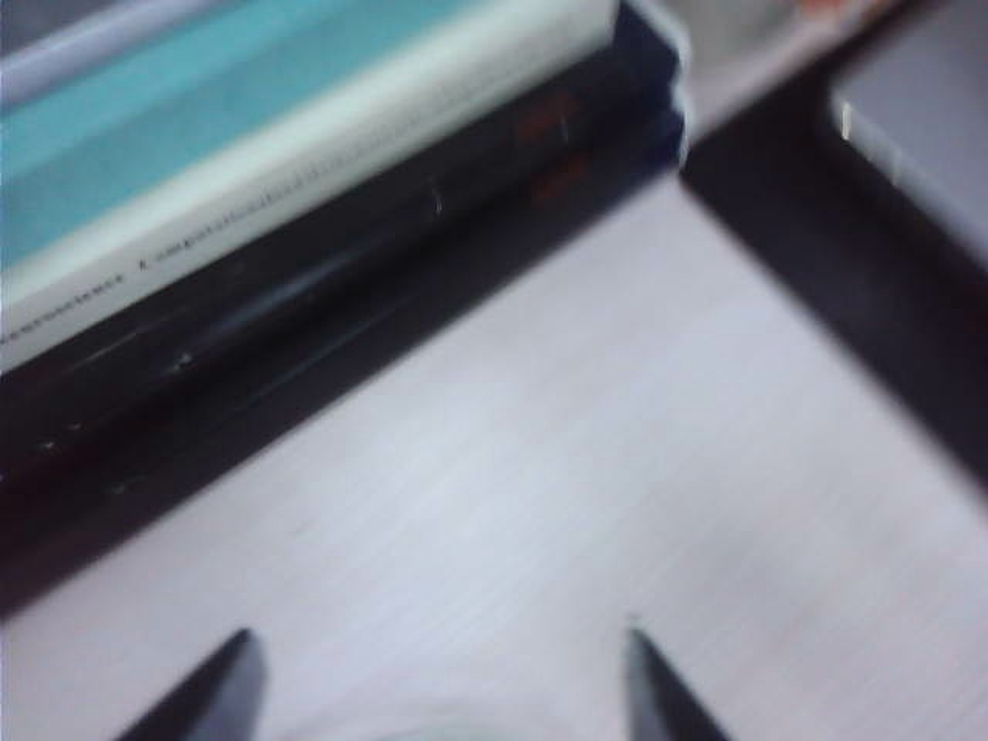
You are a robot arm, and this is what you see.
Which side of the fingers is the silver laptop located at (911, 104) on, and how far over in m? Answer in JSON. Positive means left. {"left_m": -0.161}
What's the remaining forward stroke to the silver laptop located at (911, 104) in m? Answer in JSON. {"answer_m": 0.221}
